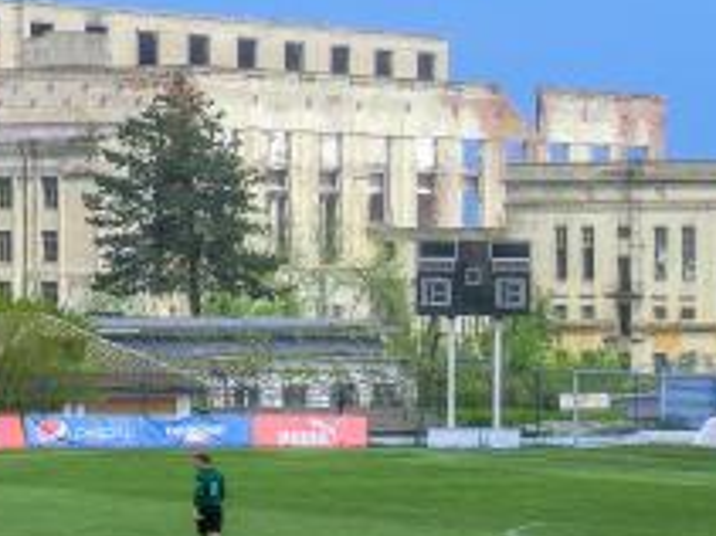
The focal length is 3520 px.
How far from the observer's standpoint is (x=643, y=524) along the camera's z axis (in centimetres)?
6267

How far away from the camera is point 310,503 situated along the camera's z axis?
68.6m

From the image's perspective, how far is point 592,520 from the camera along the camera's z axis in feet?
209

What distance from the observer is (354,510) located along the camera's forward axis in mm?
66474

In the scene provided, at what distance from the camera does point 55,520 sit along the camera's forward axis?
2484 inches

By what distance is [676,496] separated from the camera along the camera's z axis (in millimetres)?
71612

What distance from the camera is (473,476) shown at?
80093 mm

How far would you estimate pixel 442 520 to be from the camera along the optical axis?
63.7 meters

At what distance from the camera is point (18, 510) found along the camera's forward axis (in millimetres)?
66292
